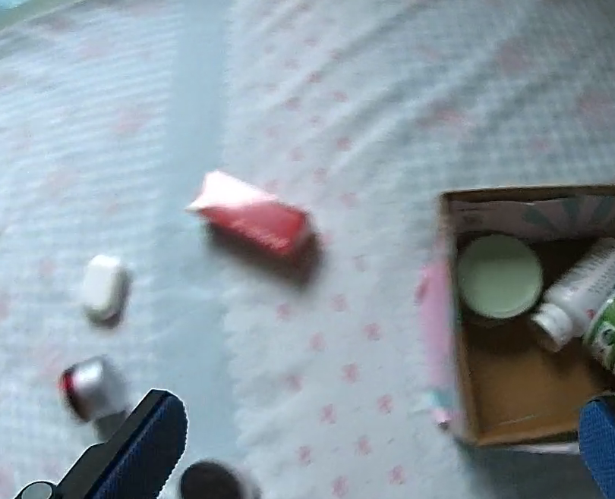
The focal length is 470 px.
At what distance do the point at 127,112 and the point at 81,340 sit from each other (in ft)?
0.874

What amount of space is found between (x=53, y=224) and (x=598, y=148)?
58.7cm

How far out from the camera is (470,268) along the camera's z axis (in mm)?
332

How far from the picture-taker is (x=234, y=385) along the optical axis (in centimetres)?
37.3

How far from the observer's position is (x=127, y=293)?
41.1 cm

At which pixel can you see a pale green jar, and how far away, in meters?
(499, 278), 0.327 meters

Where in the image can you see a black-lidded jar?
(214, 492)

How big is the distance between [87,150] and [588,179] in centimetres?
54.1

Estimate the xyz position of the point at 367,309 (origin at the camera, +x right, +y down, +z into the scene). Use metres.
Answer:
(0.051, 0.051, 0.392)

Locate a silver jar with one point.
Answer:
[93, 388]

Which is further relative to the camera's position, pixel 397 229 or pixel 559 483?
pixel 397 229

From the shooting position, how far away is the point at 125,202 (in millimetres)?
454

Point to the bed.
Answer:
[385,119]

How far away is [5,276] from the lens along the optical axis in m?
0.425

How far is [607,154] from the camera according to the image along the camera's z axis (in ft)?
1.373

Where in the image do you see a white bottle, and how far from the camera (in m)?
(586,286), 0.313 m

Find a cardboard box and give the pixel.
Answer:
(529, 434)

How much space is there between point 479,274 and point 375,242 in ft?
0.375

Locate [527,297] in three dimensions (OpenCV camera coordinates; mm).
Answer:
(163, 34, 319)

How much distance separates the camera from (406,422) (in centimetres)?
34.9

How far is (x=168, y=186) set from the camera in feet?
1.507
